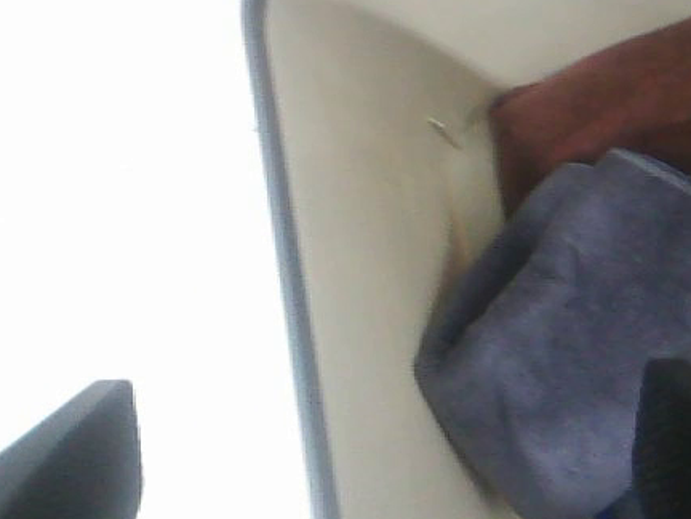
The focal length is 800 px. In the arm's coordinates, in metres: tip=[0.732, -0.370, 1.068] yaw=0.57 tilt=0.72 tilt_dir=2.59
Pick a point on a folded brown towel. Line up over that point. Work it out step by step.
Folded brown towel: at (664, 88)
Spot straight below the gripper: (557, 437)
Error right in the picture ≈ 0.056 m
Error up in the picture ≈ 0.171 m
Picture right, in the arm's axes = (cos(yaw), sin(yaw)) = (cos(0.57), sin(0.57)) = (0.842, 0.540)
Picture up, in the arm's axes = (-sin(yaw), cos(yaw)) = (-0.540, 0.842)
Move = error right × picture right + error up × picture up = 0.056 × (0.842, 0.540) + 0.171 × (-0.540, 0.842) = (-0.045, 0.174) m
Target = tip + move = (0.732, -0.370) + (-0.045, 0.174) = (0.687, -0.196) m
Distance to move = √((-0.045)² + 0.174²) = 0.180 m
Lined up already (within 0.02 m)? 0.180 ≥ 0.02, so no
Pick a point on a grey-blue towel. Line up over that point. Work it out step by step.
Grey-blue towel: at (616, 329)
Spot straight below the gripper: (557, 437)
Error right in the picture ≈ 0.026 m
Error up in the picture ≈ 0.045 m
Picture right, in the arm's axes = (cos(yaw), sin(yaw)) = (cos(0.57), sin(0.57)) = (0.842, 0.540)
Picture up, in the arm's axes = (-sin(yaw), cos(yaw)) = (-0.540, 0.842)
Move = error right × picture right + error up × picture up = 0.026 × (0.842, 0.540) + 0.045 × (-0.540, 0.842) = (-0.002, 0.052) m
Target = tip + move = (0.732, -0.370) + (-0.002, 0.052) = (0.730, -0.318) m
Distance to move = √((-0.002)² + 0.052²) = 0.052 m
Lined up already (within 0.02 m)? 0.052 ≥ 0.02, so no
